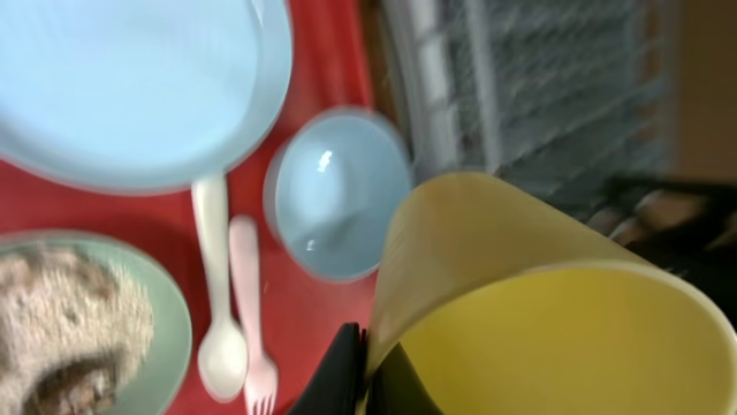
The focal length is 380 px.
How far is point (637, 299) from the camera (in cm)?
10.4
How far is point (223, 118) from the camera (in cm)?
24.3
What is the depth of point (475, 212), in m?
0.104
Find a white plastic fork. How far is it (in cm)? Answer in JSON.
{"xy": [261, 378], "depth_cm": 27.6}
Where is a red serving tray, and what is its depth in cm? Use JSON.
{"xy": [308, 306], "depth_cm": 30.4}
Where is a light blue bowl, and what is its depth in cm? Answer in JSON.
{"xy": [339, 176], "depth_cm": 30.7}
